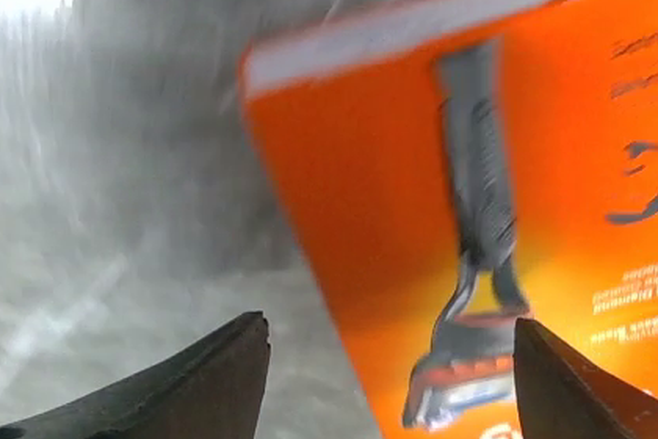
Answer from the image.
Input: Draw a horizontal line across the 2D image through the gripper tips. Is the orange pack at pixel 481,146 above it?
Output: Yes
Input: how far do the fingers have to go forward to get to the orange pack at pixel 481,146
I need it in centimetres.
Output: Approx. 2.0 centimetres
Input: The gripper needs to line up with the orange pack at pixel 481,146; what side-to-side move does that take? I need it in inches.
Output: 0.8 inches to the right
